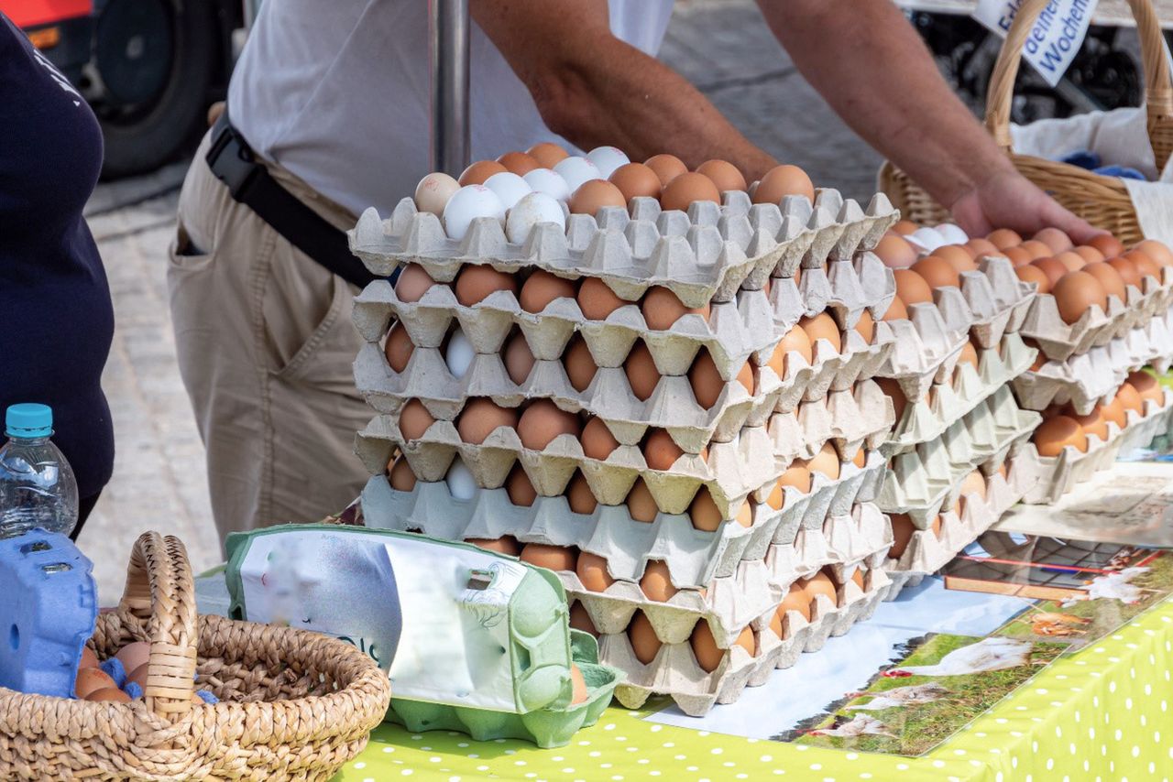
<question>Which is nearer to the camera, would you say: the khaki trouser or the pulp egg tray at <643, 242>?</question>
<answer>The pulp egg tray.</answer>
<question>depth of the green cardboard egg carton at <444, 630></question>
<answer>Approximately 1.45 m.</answer>
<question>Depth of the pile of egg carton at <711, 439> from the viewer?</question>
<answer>Approximately 1.51 m.</answer>
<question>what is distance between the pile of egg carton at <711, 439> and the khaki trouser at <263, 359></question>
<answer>Approximately 0.84 m.</answer>
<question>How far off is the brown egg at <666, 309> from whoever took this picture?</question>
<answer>Approximately 1.48 m.</answer>
